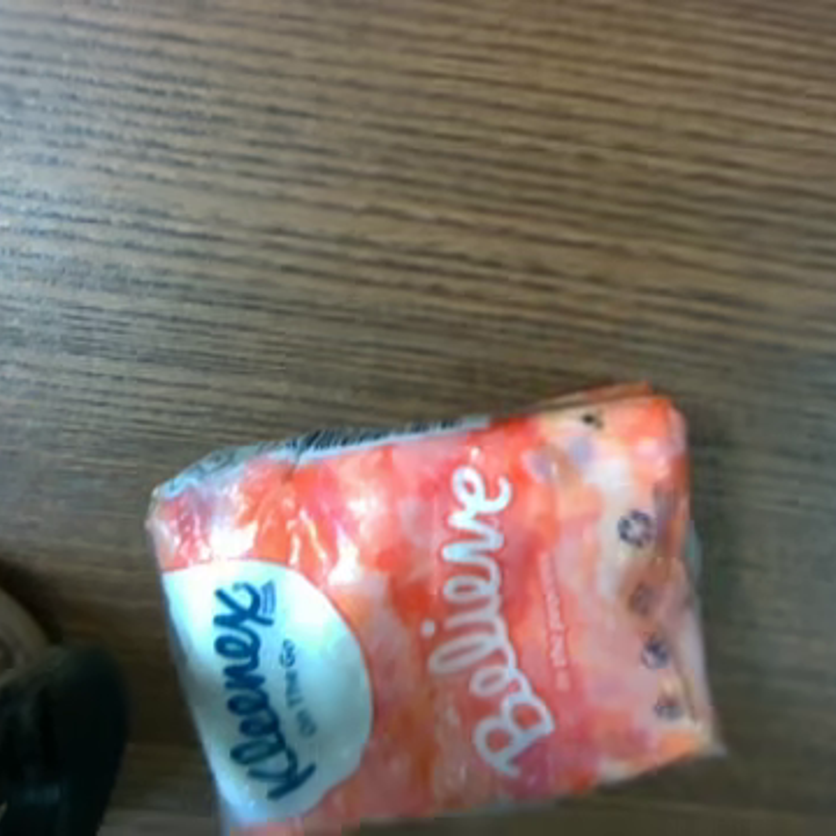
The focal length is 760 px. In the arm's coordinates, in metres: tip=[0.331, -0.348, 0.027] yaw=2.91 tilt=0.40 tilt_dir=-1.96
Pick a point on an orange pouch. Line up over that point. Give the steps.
Orange pouch: pixel (433, 614)
Spot straight below the gripper: (500, 672)
Offset right in the picture ≈ -0.009 m
Offset up in the picture ≈ 0.008 m
Picture right, in the arm's axes = (cos(yaw), sin(yaw)) = (cos(2.91), sin(2.91)) = (-0.973, 0.230)
Picture up, in the arm's axes = (-sin(yaw), cos(yaw)) = (-0.230, -0.973)
Move = offset right × picture right + offset up × picture up = -0.009 × (-0.973, 0.230) + 0.008 × (-0.230, -0.973) = (0.007, -0.010) m
Target = tip + move = (0.331, -0.348) + (0.007, -0.010) = (0.338, -0.358) m
Length of the move = √(0.007² + (-0.010)²) = 0.012 m
Lined up before the move (within 0.02 m)? 0.012 < 0.02, so yes
